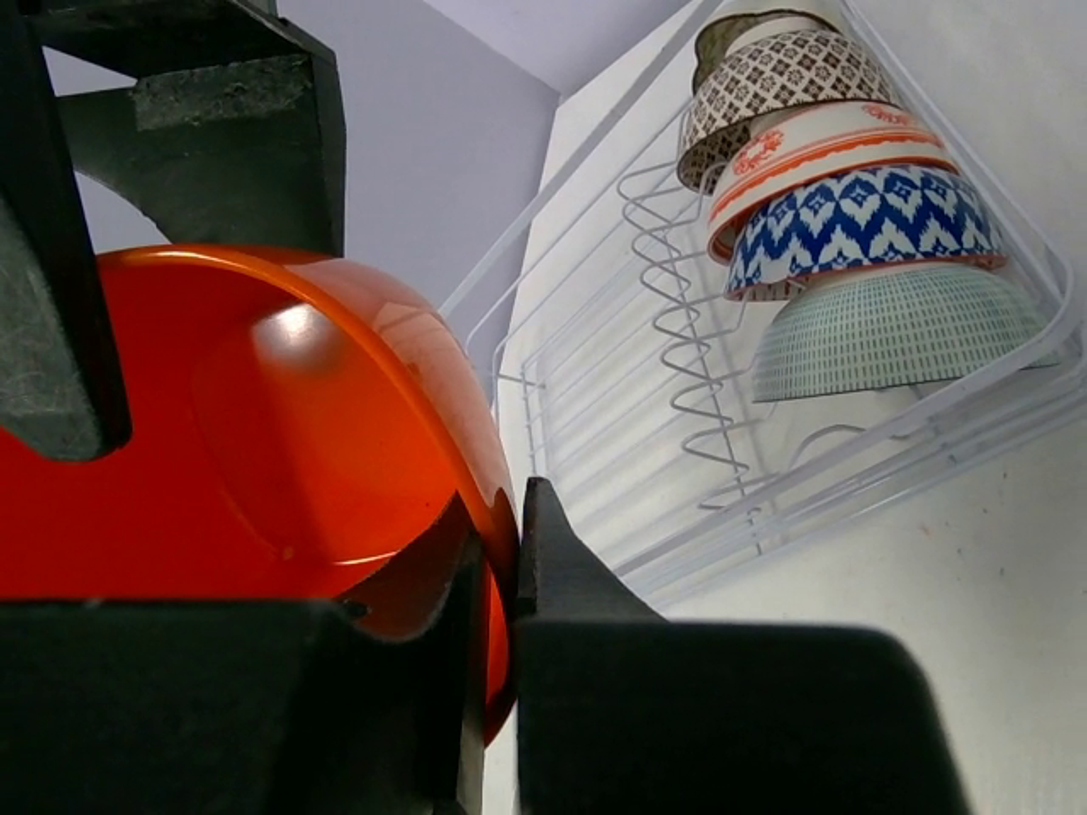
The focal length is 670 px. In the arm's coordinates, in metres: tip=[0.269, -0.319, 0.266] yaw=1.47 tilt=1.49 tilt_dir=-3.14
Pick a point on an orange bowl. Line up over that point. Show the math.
Orange bowl: at (311, 415)
Where the gripper would land: (1011, 647)
Offset right in the image ≈ -0.039 m
Offset up in the image ≈ 0.025 m
Image right, in the arm's axes = (cos(yaw), sin(yaw)) = (cos(1.47), sin(1.47)) = (0.101, 0.995)
Image up, in the arm's axes = (-sin(yaw), cos(yaw)) = (-0.995, 0.101)
Move = offset right × image right + offset up × image up = -0.039 × (0.101, 0.995) + 0.025 × (-0.995, 0.101) = (-0.029, -0.036) m
Target = tip + move = (0.269, -0.319) + (-0.029, -0.036) = (0.240, -0.355) m
Distance to move = √((-0.029)² + (-0.036)²) = 0.046 m
Lined up before moving (within 0.02 m)? 0.046 ≥ 0.02, so no
